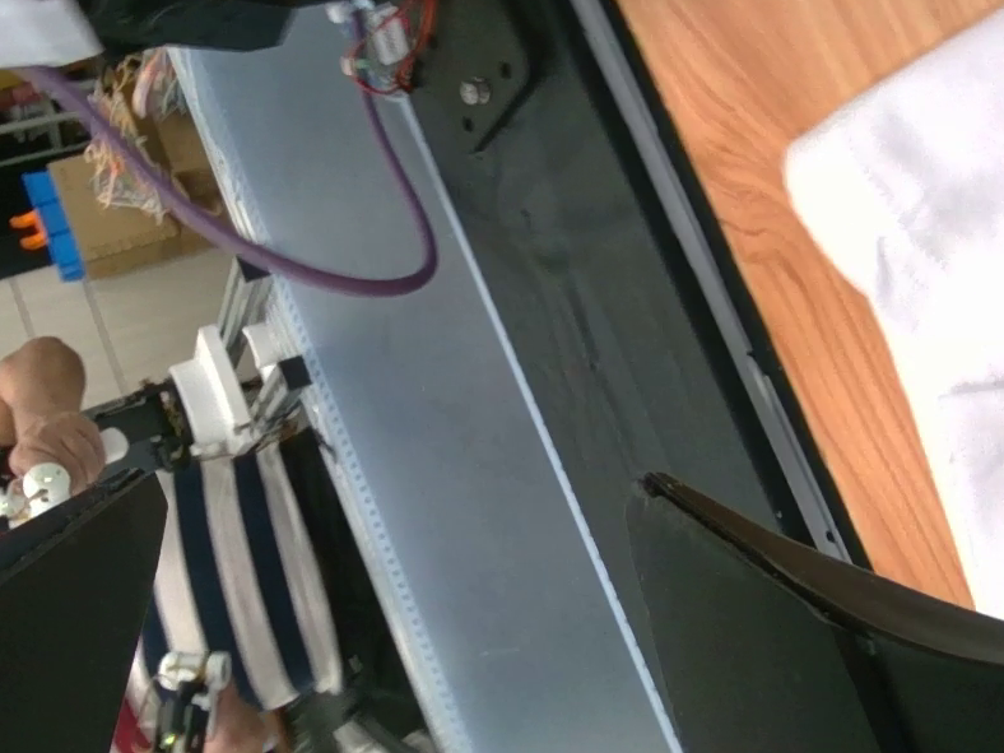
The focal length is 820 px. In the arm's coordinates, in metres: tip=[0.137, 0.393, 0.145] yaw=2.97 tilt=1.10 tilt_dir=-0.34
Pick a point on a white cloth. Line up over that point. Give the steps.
White cloth: pixel (1002, 186)
Going straight down, the gripper lands at: (910, 271)
Error right in the image ≈ 0.009 m
Error up in the image ≈ 0.026 m
Image right, in the arm's axes = (cos(yaw), sin(yaw)) = (cos(2.97), sin(2.97)) = (-0.985, 0.171)
Image up, in the arm's axes = (-sin(yaw), cos(yaw)) = (-0.171, -0.985)
Move = error right × image right + error up × image up = 0.009 × (-0.985, 0.171) + 0.026 × (-0.171, -0.985) = (-0.013, -0.024) m
Goal = tip + move = (0.137, 0.393) + (-0.013, -0.024) = (0.124, 0.369) m
Length of the move = √((-0.013)² + (-0.024)²) = 0.027 m
Already lined up (within 0.02 m)? 0.027 ≥ 0.02, so no
